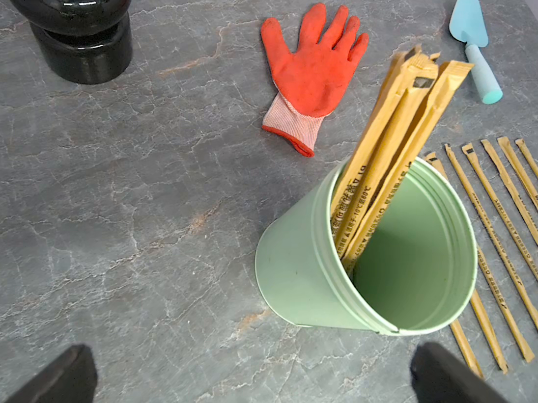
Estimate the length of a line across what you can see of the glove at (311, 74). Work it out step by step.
Actual size ≈ 11.0 cm
Opposite edges: (266, 52), (345, 91)
Apparent size = √((345 - 266)² + (91 - 52)²) = 88 px
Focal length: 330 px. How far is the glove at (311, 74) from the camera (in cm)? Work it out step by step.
Depth = focal length · actual size / apparent size = 330 · 11.0 / 88 = 41.2 cm
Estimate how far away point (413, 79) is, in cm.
17.6
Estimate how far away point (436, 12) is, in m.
0.55
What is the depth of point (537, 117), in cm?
51.6
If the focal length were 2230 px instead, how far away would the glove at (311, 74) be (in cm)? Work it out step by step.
Depth = focal length · actual size / apparent size = 2230 · 11.0 / 88 = 278.8 cm
